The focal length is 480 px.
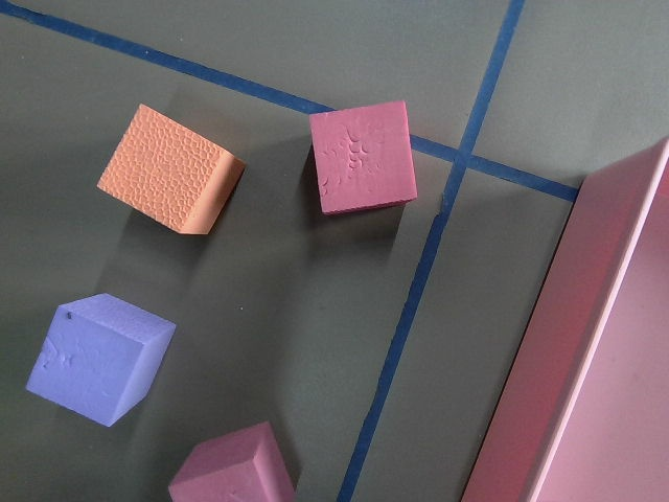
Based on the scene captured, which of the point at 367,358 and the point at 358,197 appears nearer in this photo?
the point at 358,197

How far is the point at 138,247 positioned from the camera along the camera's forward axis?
0.355m

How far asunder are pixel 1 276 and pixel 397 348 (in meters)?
0.299

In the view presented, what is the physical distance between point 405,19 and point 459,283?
194mm

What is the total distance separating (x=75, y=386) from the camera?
305 mm

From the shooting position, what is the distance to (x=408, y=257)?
350mm

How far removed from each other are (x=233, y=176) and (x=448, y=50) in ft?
0.581

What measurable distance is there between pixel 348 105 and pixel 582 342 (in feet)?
0.709

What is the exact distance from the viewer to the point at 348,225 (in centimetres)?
35.0

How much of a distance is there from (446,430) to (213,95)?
0.298m

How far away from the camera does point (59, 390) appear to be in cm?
30.5

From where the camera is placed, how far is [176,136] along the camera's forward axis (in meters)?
0.289

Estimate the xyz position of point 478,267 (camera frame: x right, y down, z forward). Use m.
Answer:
(0.104, 0.013, 0.349)

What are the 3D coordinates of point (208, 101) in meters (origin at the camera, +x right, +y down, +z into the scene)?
(-0.091, -0.107, 0.350)

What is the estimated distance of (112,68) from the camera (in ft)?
1.152

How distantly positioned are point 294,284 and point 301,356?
53mm

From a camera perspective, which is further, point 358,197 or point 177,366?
point 177,366

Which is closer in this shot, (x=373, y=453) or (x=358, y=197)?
(x=358, y=197)

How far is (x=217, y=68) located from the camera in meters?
0.349

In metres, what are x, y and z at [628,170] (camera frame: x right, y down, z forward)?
(0.172, -0.046, 0.282)

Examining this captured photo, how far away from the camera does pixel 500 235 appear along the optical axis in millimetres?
348
